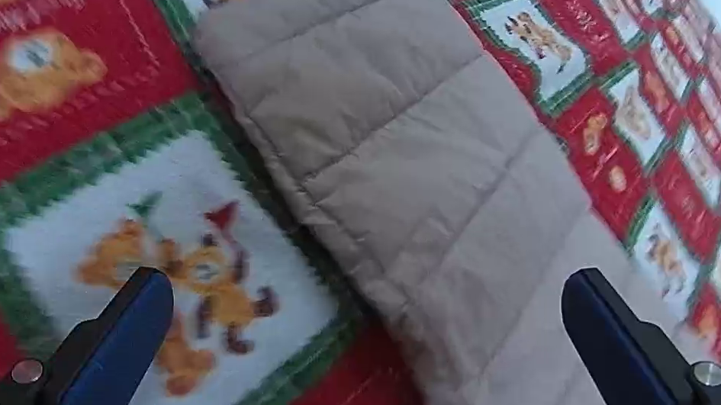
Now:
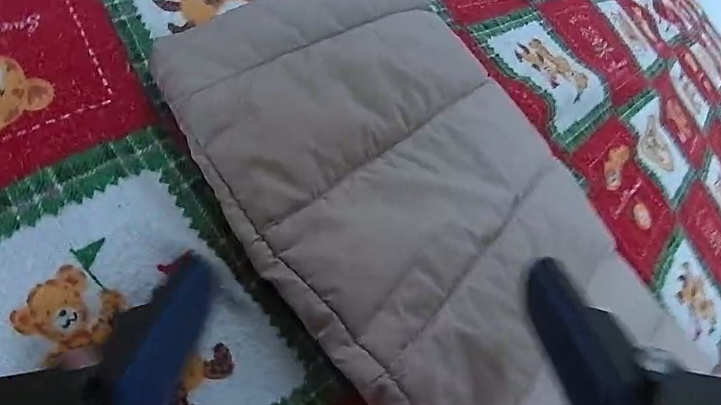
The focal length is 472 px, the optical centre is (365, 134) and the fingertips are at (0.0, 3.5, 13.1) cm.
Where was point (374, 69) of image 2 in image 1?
[389, 40]
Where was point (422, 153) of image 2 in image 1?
[430, 116]
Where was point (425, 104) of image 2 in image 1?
[431, 73]
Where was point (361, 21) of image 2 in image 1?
out of view
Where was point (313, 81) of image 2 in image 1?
[339, 51]
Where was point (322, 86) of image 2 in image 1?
[347, 56]
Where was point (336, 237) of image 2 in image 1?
[364, 187]
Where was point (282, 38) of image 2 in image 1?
[310, 12]
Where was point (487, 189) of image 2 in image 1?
[485, 149]
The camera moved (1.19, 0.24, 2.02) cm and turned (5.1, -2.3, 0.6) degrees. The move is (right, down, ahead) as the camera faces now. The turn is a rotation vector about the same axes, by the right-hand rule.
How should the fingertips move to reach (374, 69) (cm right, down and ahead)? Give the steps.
Same point in image 1: (389, 40)
Lens distortion: small
Corrected for the turn = (389, 40) rotated by (-5.1, 2.3, -0.6) degrees = (407, 82)
Disparity in x = 407 - 374 = 33 px
Pixels from centre = 407 - 365 = 42 px
Depth = (focal length * move right - pixels from centre * move ahead) / disparity = (472 * 1.19 - 42 * 2.02) / 33 = (561.68 - 84.84) / 33 = 476.84 / 33 = 14.4 cm
Right of the camera = (x - centre x) * depth / focal length = (374 - 365) * 14.4 / 472 = 0.3 cm
Down from the camera = (y - centre y) * depth / focal length = (69 - 134) * 14.4 / 472 = -2.0 cm
From the fingertips = (right, down, depth) - fingertips = (0.3, -2.0, 14.4) - (0.0, 3.5, 13.1) = (0.3, -5.5, 1.3) cm
Between the fingers? no
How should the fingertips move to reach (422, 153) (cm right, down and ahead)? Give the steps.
Same point in image 1: (430, 116)
Lens distortion: small
Corrected for the turn = (430, 116) rotated by (-5.1, 2.3, -0.6) degrees = (450, 157)
Disparity in x = 450 - 422 = 28 px
Pixels from centre = 450 - 365 = 85 px
Depth = (focal length * move right - pixels from centre * move ahead) / disparity = (472 * 1.19 - 85 * 2.02) / 28 = (561.68 - 171.7) / 28 = 389.98 / 28 = 13.9 cm
Right of the camera = (x - centre x) * depth / focal length = (422 - 365) * 13.9 / 472 = 1.7 cm
Down from the camera = (y - centre y) * depth / focal length = (153 - 134) * 13.9 / 472 = 0.6 cm
From the fingertips = (right, down, depth) - fingertips = (1.7, 0.6, 13.9) - (0.0, 3.5, 13.1) = (1.7, -2.9, 0.8) cm
Between the fingers? no
